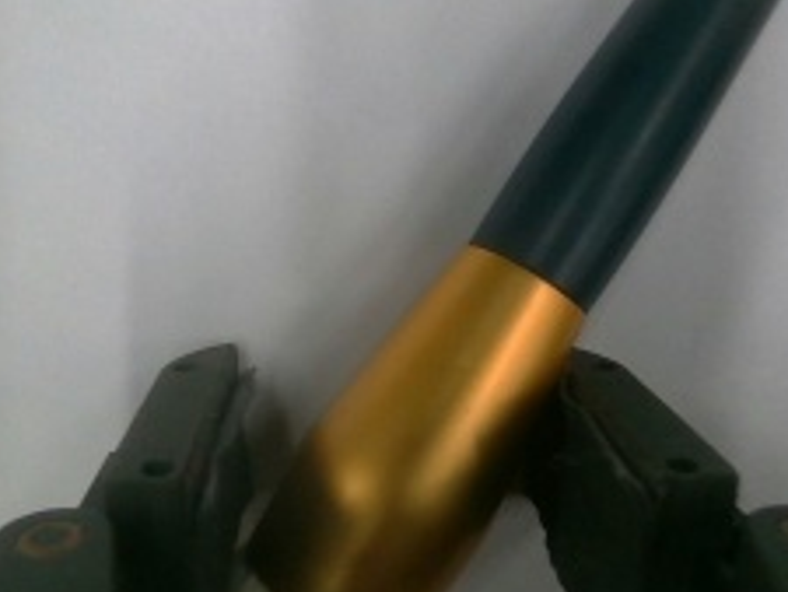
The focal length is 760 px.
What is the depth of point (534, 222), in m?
0.090
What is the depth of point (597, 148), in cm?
8.9
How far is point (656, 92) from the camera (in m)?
0.089
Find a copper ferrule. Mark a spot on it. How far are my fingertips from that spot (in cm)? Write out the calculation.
Where the fingertips would meet: at (380, 407), depth ~ 11.4 cm
Copper ferrule: at (383, 506), depth ~ 8.4 cm
Ahead = object depth - fingertip depth = 8.4 - 11.4 = -3.0 cm
Right of the fingertips ~ -0.2 cm
Down from the fingertips ~ 0.9 cm
Total distance = sqrt(ahead**2 + right**2 + down**2) = sqrt((-3.0)**2 + (-0.2)**2 + 0.9**2) = 3.1 cm
